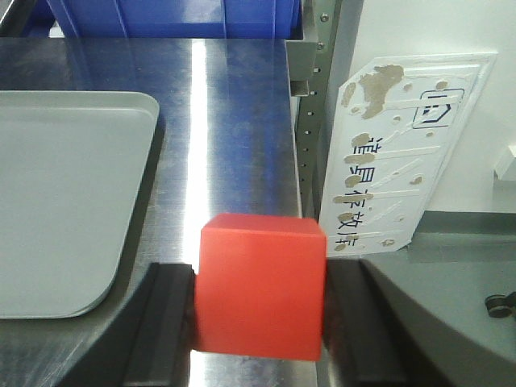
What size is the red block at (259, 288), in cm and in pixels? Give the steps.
Actual size ≈ 3.8 cm
Edges: (255, 356), (264, 216)
Size in pixels = sqrt((264 - 255)^2 + (356 - 216)^2) = 140 px
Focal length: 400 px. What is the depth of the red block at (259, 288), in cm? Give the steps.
Depth = focal length * actual size / size in pixels = 400 * 3.8 / 140 = 10.9 cm
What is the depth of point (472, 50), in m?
0.79
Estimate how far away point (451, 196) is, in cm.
111.7
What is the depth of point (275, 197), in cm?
34.9
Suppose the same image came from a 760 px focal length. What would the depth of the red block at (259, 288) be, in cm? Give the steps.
Depth = focal length * actual size / size in pixels = 760 * 3.8 / 140 = 20.6 cm
